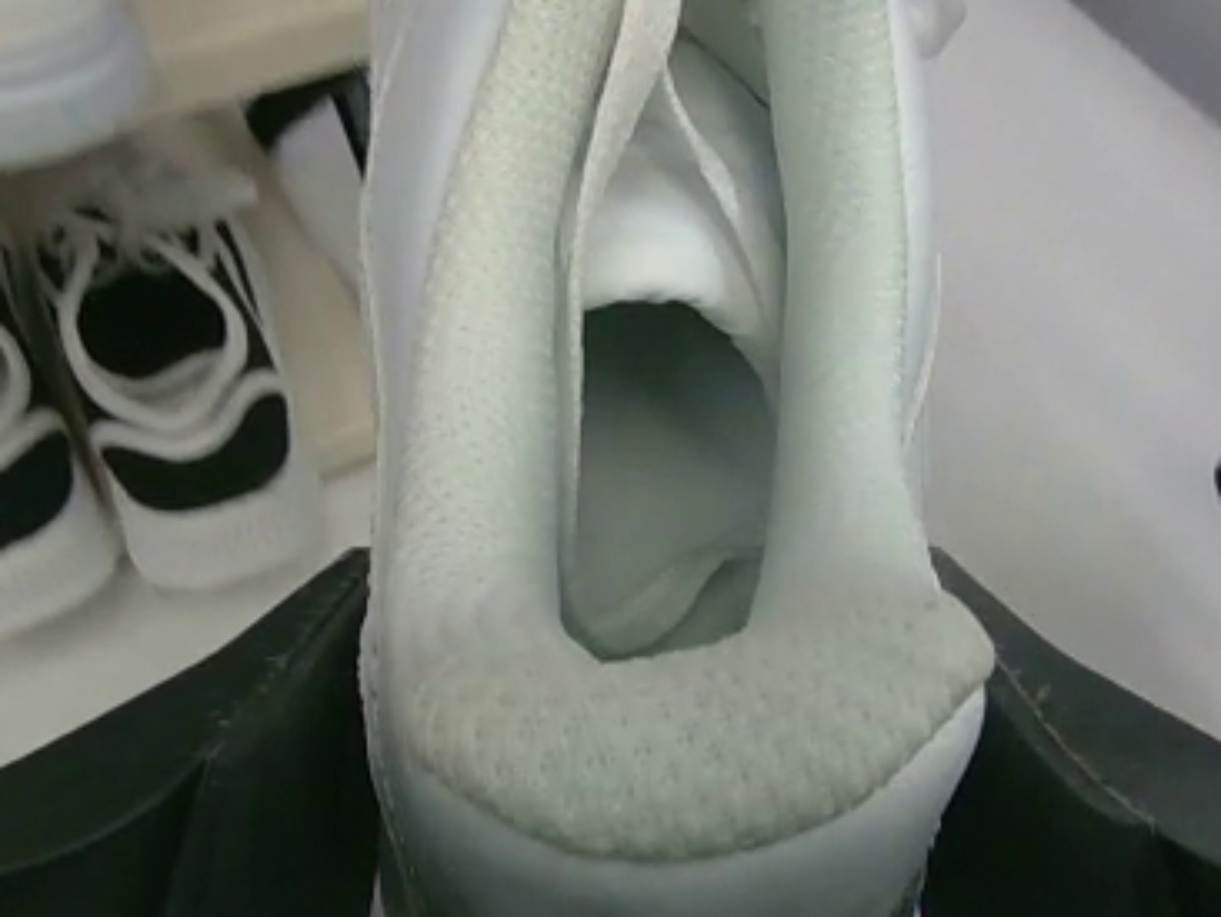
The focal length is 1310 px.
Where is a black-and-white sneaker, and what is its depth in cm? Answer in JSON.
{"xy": [148, 265], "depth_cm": 52.1}
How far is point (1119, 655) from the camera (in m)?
0.544
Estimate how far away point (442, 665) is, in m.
0.101
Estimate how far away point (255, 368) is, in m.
0.500
